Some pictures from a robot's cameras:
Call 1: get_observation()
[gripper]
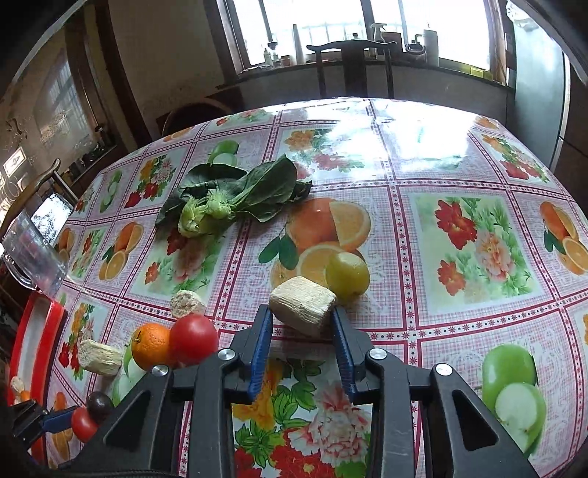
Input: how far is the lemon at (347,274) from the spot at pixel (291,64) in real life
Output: 1453 mm.
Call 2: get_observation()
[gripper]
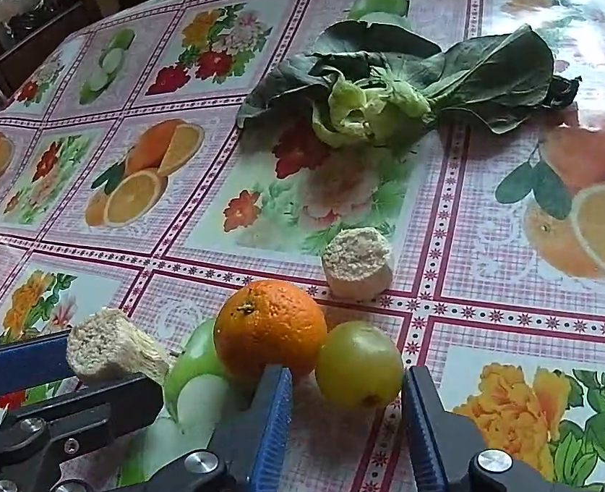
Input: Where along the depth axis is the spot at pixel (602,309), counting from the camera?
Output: 120 mm.
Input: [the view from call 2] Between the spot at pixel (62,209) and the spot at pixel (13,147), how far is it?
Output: 168 mm.
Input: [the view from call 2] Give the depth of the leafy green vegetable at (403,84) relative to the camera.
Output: 186 mm.
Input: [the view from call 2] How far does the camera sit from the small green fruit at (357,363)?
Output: 118 mm.
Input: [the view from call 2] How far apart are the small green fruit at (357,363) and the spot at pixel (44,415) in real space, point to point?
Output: 93 mm.
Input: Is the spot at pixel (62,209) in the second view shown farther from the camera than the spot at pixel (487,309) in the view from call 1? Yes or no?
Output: Yes.
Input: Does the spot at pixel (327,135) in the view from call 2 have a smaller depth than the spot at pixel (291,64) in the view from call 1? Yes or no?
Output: Yes.
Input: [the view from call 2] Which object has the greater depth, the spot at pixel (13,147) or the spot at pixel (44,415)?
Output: The spot at pixel (13,147).
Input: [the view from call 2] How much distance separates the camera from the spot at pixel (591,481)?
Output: 89 mm.
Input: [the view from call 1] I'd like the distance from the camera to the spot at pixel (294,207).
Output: 186 mm.
